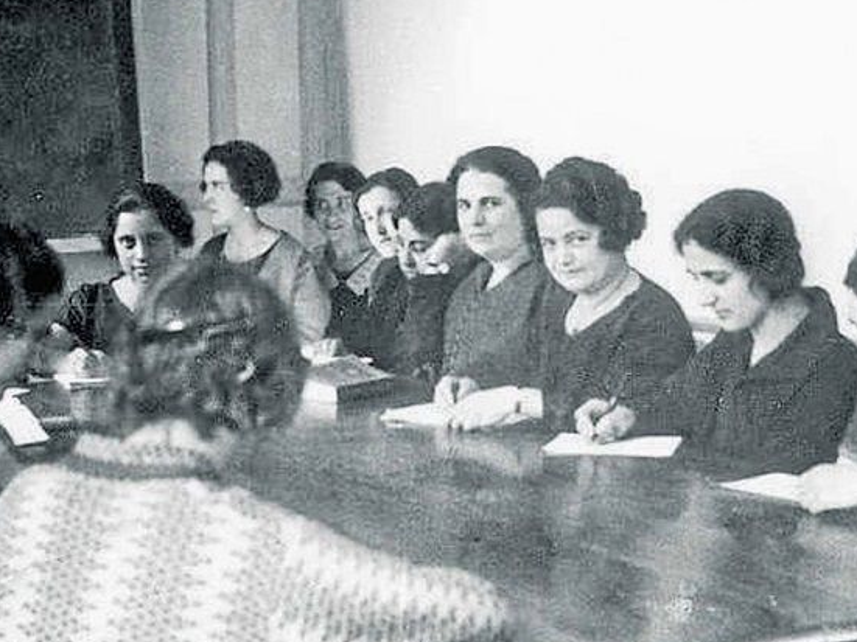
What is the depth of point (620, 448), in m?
3.020
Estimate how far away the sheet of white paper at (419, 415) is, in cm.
343.0
